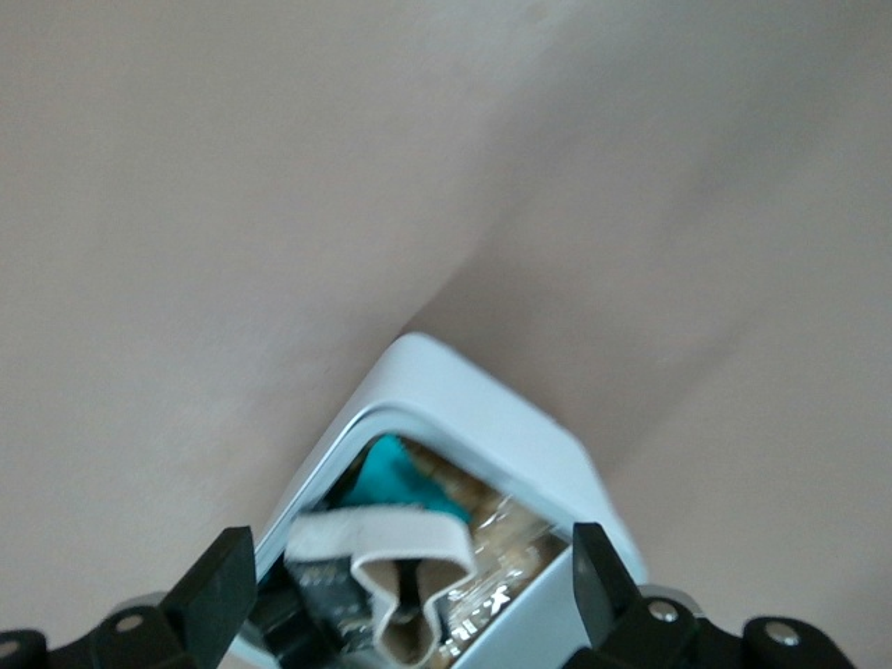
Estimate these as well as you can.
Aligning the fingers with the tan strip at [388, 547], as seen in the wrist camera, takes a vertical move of 1.7 inches down.
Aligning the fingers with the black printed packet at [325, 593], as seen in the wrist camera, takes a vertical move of 2.8 inches down.
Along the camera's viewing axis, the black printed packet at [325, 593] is 10.0 inches out.
